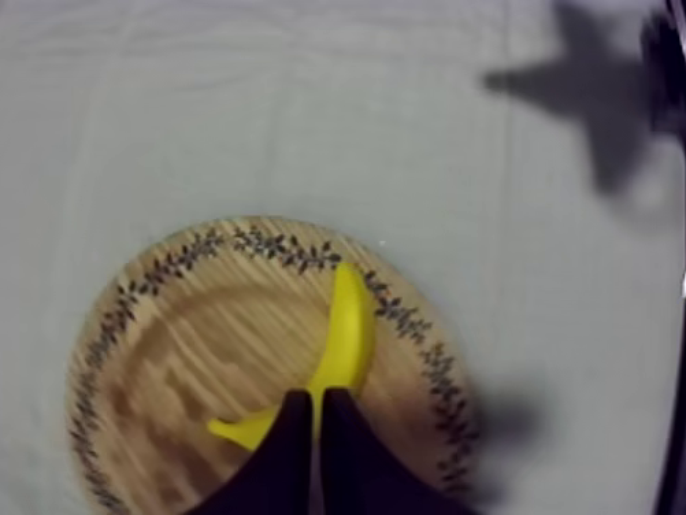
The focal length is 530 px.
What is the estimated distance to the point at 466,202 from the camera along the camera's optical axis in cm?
37.3

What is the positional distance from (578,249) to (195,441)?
0.317 meters

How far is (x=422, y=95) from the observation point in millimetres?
388

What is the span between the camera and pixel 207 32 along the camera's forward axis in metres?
0.428

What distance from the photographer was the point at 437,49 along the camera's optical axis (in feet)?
1.280

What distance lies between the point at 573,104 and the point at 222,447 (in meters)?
0.371

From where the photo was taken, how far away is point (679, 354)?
330 millimetres

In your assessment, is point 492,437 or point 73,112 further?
point 73,112

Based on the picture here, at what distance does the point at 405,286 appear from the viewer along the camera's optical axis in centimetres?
35.9

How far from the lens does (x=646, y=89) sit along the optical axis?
1.176 feet

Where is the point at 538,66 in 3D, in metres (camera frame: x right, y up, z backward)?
(0.155, 0.148, -0.375)

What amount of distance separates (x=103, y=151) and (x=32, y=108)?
0.387 ft

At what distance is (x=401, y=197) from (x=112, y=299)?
240mm

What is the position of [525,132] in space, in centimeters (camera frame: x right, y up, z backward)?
(13.7, 9.3, -37.2)

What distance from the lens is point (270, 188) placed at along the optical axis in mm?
400

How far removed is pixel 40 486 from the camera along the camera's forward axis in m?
0.409

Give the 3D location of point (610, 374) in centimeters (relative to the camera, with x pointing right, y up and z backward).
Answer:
(19.2, -8.2, -33.7)

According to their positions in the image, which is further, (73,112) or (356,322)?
(73,112)

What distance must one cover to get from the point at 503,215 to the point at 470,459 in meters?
0.171

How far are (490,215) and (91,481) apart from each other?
37.8cm
